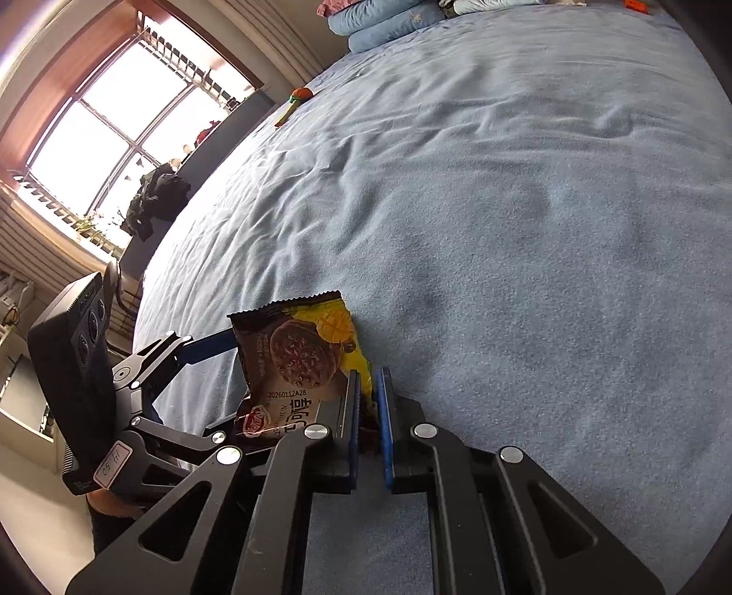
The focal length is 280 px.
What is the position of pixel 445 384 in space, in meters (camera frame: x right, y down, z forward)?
(0.034, 0.032, 0.112)

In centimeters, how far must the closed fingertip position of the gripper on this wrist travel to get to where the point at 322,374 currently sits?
2.2

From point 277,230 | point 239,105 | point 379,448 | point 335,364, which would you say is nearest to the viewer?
point 379,448

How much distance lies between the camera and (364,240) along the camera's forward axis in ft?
0.623

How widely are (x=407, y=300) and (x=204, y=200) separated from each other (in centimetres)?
91.2

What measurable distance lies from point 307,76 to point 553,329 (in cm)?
217.3

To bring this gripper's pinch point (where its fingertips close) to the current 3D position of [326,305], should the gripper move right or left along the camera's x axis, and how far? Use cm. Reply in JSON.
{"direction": "left", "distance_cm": 2.2}

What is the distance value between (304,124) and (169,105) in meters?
2.365

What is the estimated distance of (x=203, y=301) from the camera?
0.321 m

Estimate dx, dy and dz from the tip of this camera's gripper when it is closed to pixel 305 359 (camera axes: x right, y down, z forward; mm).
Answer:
(-30, -11, 7)

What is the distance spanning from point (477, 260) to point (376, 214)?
0.093 meters

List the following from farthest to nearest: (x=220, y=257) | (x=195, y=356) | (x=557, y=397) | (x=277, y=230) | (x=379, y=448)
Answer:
(x=220, y=257), (x=277, y=230), (x=195, y=356), (x=379, y=448), (x=557, y=397)

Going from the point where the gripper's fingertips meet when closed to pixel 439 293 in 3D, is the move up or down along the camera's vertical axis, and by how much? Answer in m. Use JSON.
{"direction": "up", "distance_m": 0.044}

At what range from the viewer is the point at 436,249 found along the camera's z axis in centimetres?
15.2

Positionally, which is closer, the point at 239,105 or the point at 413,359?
the point at 413,359

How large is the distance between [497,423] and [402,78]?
1.600 ft

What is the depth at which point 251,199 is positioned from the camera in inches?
16.18

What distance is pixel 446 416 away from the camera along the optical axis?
105mm

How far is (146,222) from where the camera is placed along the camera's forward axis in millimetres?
1323

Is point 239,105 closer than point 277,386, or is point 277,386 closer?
point 277,386

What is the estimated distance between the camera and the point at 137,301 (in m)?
1.306

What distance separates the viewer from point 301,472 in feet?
0.199

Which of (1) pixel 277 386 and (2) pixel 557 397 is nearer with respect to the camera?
(2) pixel 557 397

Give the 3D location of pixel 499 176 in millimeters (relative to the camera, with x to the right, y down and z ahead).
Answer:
(85, -82, 149)

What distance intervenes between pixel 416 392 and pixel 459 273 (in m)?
0.062

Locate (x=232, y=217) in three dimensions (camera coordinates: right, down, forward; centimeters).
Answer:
(-22.7, -15.6, 42.9)

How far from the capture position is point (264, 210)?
1.121 ft
